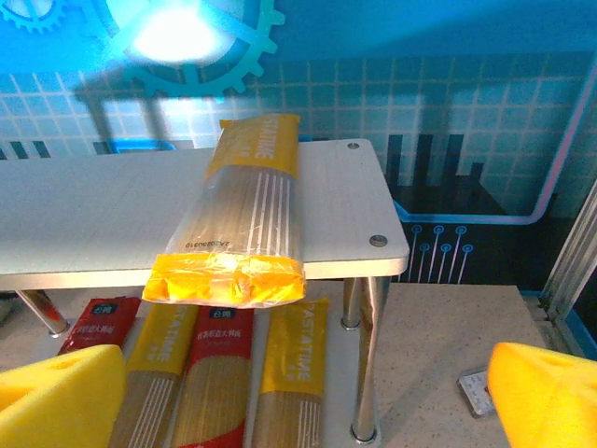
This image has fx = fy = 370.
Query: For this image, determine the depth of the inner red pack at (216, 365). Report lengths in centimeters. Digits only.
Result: 47
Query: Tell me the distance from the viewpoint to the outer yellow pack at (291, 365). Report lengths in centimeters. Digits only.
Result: 47
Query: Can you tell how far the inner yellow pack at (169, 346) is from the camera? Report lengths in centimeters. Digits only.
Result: 50
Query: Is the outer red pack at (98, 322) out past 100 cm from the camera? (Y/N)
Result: N.
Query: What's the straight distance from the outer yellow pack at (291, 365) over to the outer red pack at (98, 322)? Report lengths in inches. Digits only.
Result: 12
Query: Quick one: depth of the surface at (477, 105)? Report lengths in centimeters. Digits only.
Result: 50
